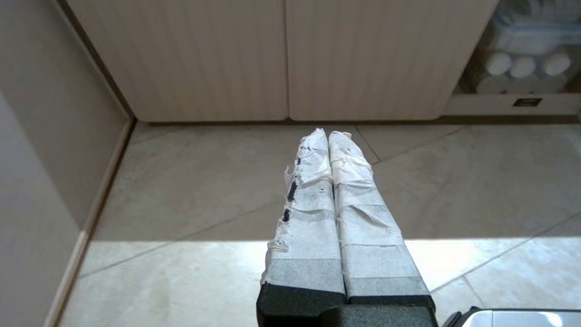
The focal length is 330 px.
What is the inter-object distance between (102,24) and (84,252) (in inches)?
19.82

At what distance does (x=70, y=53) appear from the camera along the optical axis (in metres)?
0.74

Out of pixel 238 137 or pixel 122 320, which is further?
pixel 238 137

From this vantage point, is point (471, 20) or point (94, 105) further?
point (94, 105)

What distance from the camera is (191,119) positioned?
0.92m

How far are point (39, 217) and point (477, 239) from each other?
36.97 inches

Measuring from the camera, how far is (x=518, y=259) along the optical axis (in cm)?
73.7

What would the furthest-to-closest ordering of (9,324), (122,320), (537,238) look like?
(537,238)
(122,320)
(9,324)

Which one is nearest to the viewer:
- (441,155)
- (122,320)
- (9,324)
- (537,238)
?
(9,324)

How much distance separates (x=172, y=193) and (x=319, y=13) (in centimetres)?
55.8

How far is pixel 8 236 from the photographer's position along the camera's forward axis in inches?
22.99

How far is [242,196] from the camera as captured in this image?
85.1 cm

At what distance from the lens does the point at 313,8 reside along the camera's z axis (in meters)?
0.65

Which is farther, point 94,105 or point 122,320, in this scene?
point 94,105

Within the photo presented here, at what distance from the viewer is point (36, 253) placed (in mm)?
646

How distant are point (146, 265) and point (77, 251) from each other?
0.520 feet

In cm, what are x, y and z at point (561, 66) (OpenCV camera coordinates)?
(70.1, -25.0, 83.2)

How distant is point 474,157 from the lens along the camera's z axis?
90.4 centimetres

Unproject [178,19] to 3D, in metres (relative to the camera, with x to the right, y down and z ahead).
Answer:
(-0.223, -0.289, 0.672)

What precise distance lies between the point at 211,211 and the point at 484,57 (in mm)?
801

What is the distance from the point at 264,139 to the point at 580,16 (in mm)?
902

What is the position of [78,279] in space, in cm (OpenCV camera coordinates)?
(-46.7, 25.6, 74.4)

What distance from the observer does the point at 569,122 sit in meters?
0.97
